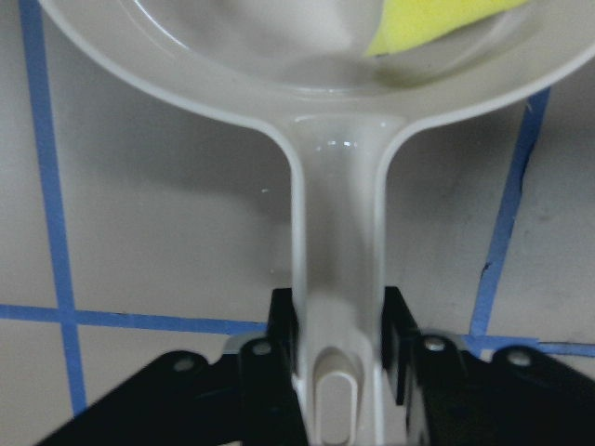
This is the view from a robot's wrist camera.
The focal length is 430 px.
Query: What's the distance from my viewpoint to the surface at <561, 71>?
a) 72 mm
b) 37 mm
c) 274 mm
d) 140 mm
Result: d)
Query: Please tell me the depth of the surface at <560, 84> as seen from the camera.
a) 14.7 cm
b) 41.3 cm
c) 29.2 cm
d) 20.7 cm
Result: d)
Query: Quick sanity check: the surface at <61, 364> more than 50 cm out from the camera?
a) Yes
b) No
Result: b)
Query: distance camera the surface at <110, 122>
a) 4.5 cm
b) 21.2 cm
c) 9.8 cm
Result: b)
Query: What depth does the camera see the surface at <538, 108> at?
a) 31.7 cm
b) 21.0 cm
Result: b)
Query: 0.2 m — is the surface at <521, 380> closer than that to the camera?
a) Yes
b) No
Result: a)
